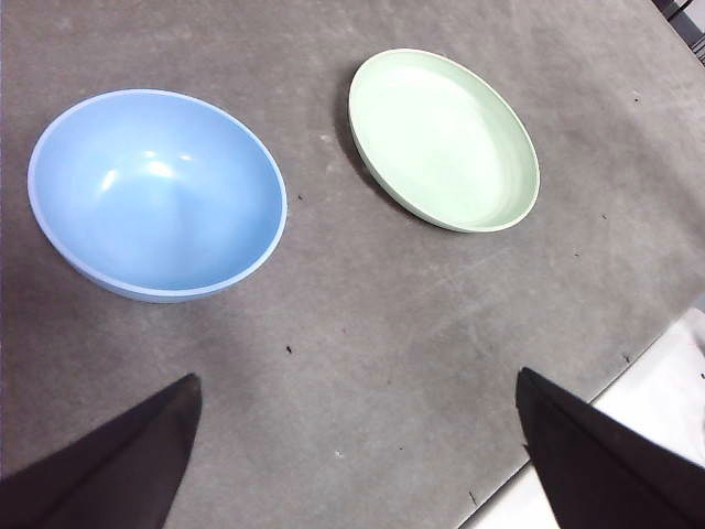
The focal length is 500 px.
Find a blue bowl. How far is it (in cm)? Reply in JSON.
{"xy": [158, 193], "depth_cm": 32.8}
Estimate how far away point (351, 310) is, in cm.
36.4
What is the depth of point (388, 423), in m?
0.34
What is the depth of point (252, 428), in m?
0.30
